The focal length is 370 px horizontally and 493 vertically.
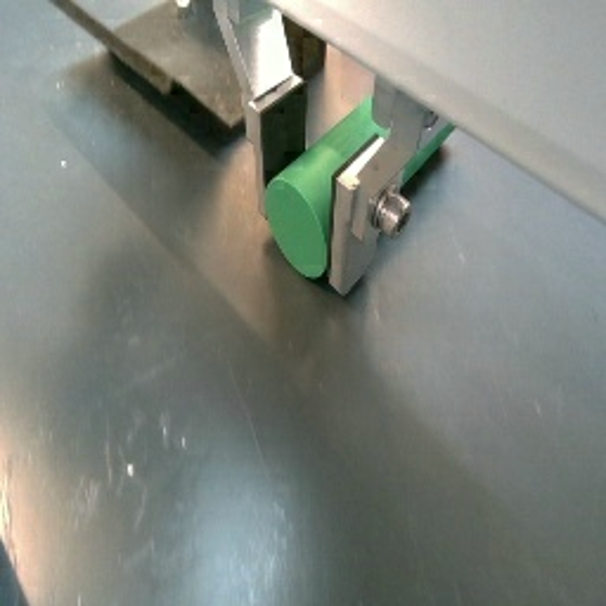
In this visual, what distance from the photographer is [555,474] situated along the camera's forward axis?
11.3 centimetres

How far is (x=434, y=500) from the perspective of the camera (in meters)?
0.110

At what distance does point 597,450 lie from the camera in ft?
0.380

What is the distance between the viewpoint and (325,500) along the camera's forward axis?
111 millimetres

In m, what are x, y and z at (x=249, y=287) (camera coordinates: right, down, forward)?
(-0.019, -0.005, 0.149)

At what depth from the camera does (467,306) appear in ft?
0.466

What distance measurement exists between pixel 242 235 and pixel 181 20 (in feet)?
0.494

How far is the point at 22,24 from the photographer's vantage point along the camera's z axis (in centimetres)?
25.7

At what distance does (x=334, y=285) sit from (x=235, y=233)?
0.164 feet

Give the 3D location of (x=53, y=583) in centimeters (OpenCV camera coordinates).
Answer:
(-6.8, 5.9, 10.3)

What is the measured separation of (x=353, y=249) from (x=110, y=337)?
0.311ft

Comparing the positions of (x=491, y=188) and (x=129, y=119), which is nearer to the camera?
(x=491, y=188)

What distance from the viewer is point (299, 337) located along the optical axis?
0.137 metres

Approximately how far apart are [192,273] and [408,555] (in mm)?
109

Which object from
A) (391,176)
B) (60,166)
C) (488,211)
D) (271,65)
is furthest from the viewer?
(60,166)

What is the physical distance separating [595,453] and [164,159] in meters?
0.198

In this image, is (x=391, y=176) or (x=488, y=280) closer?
(x=391, y=176)

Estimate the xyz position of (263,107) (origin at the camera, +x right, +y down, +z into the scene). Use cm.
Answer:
(-1.1, -5.2, 13.0)

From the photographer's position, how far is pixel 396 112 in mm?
100

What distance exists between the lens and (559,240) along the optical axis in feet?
0.512

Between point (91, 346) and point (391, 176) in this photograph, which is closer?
point (391, 176)

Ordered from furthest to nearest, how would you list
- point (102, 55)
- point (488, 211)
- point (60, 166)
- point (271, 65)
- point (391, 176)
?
point (102, 55) > point (60, 166) > point (488, 211) > point (271, 65) > point (391, 176)
